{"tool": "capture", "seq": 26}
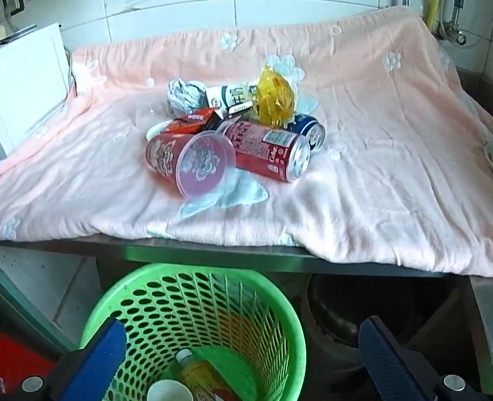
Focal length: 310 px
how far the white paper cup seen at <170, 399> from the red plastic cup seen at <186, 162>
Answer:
35.7 cm
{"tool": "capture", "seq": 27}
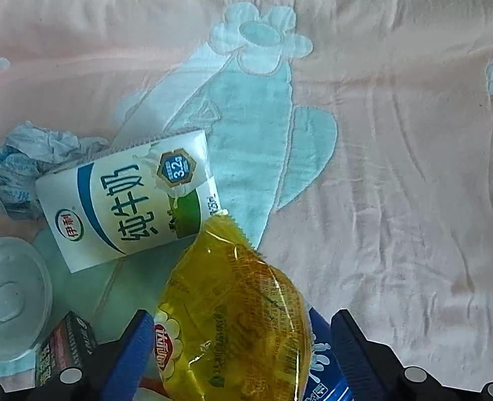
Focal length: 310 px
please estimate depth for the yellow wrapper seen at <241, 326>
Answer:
10.6 cm
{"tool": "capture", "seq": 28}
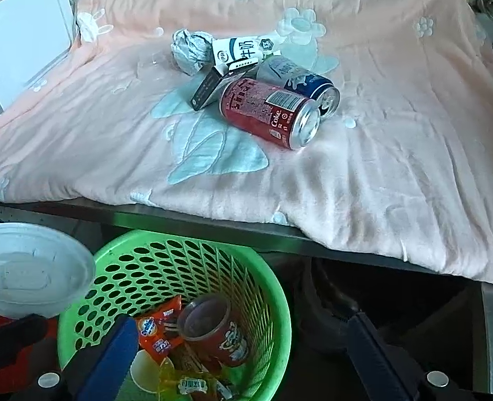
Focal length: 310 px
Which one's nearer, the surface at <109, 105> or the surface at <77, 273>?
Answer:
the surface at <77, 273>
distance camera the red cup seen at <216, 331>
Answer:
40.4 cm
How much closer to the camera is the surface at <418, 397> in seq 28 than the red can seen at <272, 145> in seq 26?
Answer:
32.4 cm
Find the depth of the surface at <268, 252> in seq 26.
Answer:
32.9 cm
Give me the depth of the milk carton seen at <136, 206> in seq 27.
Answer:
17.4 cm
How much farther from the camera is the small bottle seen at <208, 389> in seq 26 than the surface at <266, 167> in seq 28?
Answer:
7.0 cm
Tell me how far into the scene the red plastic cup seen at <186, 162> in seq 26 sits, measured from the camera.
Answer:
35.6 cm
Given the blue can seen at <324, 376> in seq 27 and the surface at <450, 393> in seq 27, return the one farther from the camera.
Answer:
the blue can seen at <324, 376> in seq 27
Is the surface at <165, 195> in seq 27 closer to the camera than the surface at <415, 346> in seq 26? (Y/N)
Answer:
Y
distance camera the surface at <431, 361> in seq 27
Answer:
18.3 cm
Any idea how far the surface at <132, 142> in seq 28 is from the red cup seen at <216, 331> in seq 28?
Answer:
28.5 cm
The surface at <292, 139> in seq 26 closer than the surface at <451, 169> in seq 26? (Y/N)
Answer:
Y
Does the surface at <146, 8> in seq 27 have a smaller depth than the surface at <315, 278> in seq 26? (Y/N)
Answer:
Y
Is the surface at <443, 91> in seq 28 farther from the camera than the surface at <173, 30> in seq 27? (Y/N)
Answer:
Y
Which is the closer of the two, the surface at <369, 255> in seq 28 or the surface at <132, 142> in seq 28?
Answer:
the surface at <369, 255> in seq 28
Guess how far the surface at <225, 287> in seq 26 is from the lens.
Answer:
41.4 cm
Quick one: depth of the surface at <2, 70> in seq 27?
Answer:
27.8 cm
